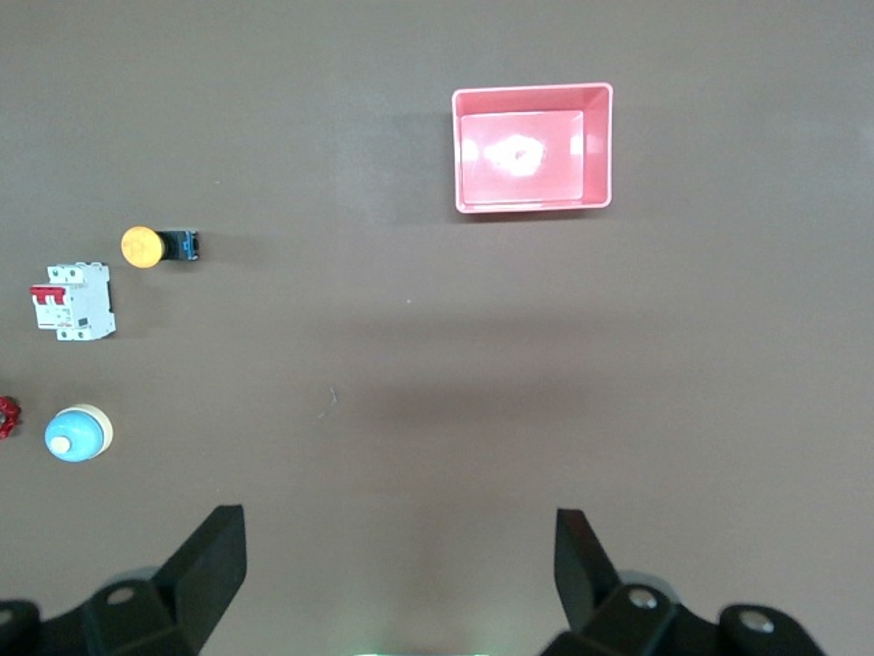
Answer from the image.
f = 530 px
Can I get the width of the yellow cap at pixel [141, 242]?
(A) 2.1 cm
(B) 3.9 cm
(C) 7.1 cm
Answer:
B
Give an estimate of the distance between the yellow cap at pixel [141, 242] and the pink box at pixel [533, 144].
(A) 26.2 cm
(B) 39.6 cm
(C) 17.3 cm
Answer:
B
